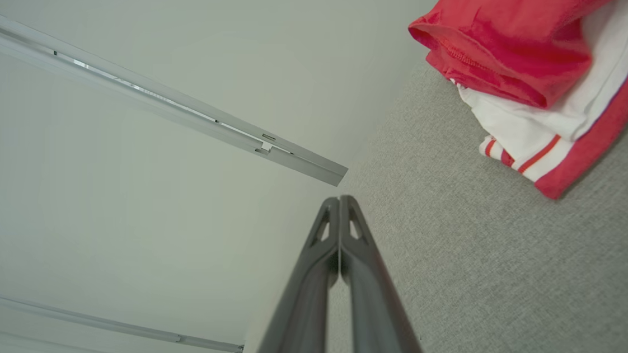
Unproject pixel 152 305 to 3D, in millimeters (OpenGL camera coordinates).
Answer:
(-649, -522, -1120)

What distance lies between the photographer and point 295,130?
74.8 centimetres

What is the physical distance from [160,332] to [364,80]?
134.1 cm

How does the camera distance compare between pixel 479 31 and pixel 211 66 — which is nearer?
pixel 479 31

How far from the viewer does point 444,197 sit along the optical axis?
0.221m

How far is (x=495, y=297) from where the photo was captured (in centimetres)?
15.4

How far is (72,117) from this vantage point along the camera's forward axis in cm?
73.1

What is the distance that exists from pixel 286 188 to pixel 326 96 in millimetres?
302

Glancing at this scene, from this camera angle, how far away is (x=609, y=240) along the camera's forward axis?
0.378 ft

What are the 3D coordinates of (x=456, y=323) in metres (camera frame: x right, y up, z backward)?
(0.093, -0.096, -0.170)

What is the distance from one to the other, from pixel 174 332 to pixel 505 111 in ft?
4.817

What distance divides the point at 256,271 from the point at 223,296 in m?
0.203

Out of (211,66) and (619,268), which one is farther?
(211,66)

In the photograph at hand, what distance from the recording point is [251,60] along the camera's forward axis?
65.9 centimetres

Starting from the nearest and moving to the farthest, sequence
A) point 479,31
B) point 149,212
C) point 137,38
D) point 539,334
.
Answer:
1. point 539,334
2. point 479,31
3. point 137,38
4. point 149,212

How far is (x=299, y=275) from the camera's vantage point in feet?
0.236

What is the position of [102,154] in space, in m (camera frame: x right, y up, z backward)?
(-0.587, 0.060, -0.785)

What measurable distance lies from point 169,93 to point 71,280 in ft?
2.877

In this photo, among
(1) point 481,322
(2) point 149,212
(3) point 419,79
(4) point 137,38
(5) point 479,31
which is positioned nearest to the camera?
(1) point 481,322

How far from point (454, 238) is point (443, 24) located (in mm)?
170

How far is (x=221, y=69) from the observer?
0.669 meters

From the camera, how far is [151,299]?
1.102m
